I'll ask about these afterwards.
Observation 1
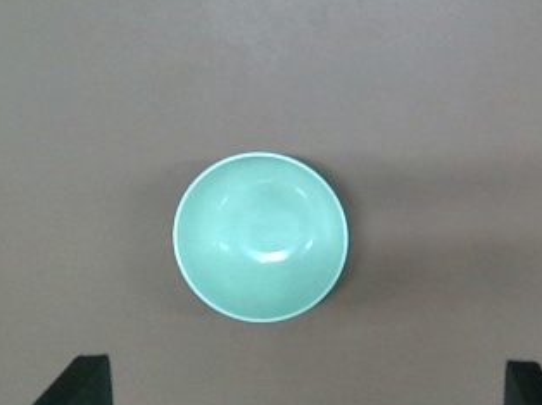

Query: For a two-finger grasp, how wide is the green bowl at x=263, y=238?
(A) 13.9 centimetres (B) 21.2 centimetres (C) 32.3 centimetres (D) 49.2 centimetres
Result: (A) 13.9 centimetres
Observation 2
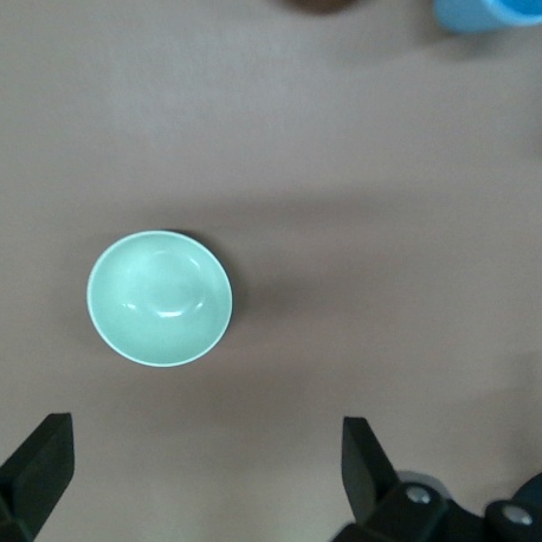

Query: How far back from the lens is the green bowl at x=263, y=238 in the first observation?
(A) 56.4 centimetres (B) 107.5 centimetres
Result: (A) 56.4 centimetres
